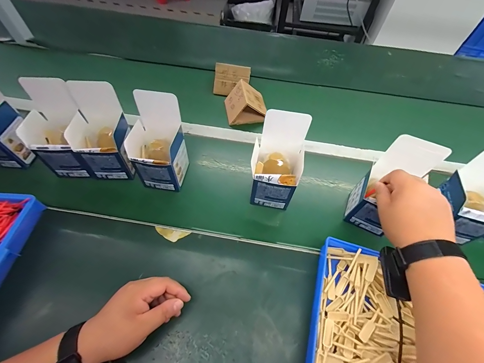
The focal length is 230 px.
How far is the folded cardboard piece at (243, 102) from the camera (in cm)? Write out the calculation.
Edge pixels: (241, 79), (241, 124)
Actual size ≈ 12.6 cm
Apparent size = 124 - 79 = 45 px
Depth = focal length * actual size / apparent size = 230 * 12.6 / 45 = 64.4 cm
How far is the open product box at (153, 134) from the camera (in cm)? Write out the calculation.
Edge pixels: (157, 91), (158, 189)
Actual size ≈ 19.5 cm
Apparent size = sqrt((158 - 157)^2 + (189 - 91)^2) = 98 px
Depth = focal length * actual size / apparent size = 230 * 19.5 / 98 = 45.8 cm
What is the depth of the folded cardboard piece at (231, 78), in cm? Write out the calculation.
Edge pixels: (214, 79), (249, 79)
Actual size ≈ 10.6 cm
Apparent size = 249 - 214 = 35 px
Depth = focal length * actual size / apparent size = 230 * 10.6 / 35 = 69.7 cm
